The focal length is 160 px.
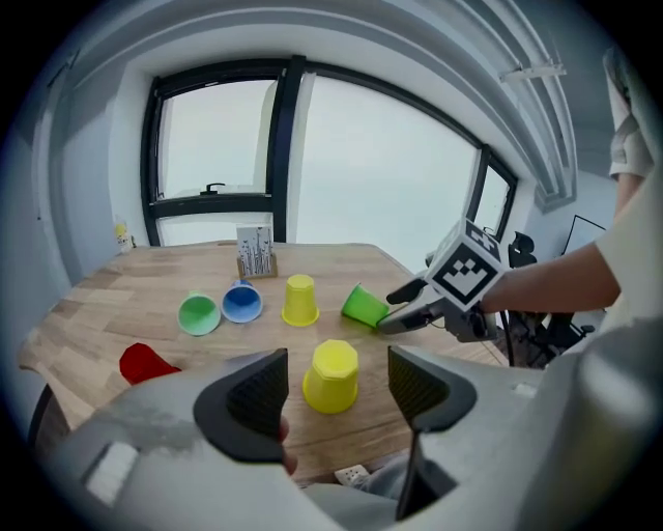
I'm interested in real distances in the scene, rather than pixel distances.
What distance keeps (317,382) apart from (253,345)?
0.142m

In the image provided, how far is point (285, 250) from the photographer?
23.27 inches

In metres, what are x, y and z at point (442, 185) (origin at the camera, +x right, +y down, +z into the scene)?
(0.899, -0.709, 1.066)

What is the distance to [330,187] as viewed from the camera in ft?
3.020

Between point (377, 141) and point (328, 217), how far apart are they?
60.6 centimetres

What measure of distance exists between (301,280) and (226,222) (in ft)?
2.923

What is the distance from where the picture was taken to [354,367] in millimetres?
138

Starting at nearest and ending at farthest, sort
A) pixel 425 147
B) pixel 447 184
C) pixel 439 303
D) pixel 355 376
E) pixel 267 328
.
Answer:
pixel 355 376
pixel 439 303
pixel 267 328
pixel 425 147
pixel 447 184

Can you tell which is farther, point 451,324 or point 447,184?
point 447,184

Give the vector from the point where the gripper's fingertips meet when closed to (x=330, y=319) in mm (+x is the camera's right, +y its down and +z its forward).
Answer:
(-17, 46, 190)

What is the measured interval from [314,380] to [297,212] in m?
0.969

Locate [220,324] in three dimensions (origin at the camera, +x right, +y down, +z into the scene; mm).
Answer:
(-215, 101, 244)

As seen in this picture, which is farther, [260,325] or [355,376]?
[260,325]

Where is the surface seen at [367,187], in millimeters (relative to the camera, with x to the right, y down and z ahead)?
(212, -553, 967)

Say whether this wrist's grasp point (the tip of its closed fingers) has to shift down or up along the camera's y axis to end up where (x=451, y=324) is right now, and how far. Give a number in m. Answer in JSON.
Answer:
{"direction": "down", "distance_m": 0.021}

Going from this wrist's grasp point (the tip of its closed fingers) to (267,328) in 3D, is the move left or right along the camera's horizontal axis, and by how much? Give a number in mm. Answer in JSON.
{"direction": "left", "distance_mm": 130}

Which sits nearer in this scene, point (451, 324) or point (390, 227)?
point (451, 324)

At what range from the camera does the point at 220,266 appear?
428 millimetres

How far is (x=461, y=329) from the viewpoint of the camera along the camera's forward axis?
17.0cm

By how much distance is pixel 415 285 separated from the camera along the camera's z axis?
25.9cm

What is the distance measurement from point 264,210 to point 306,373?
34.86 inches

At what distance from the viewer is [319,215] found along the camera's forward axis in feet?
3.254

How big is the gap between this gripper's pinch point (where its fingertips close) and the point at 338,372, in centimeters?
4.9

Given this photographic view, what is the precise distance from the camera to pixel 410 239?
1.238 m

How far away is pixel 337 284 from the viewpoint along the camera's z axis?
418mm

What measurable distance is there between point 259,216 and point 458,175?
64.49 inches

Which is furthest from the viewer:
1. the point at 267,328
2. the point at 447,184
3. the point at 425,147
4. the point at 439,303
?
the point at 447,184
